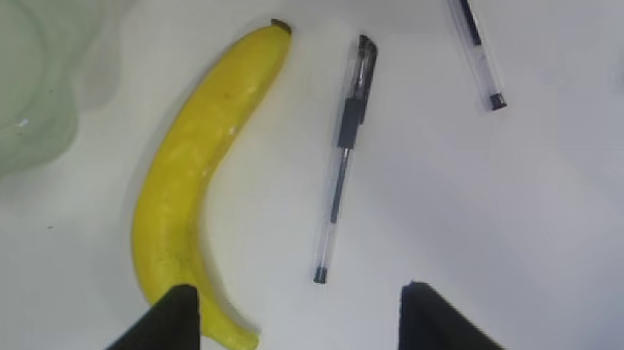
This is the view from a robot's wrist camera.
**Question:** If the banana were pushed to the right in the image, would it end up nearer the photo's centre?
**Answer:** Yes

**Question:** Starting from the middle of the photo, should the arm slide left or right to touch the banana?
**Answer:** Left

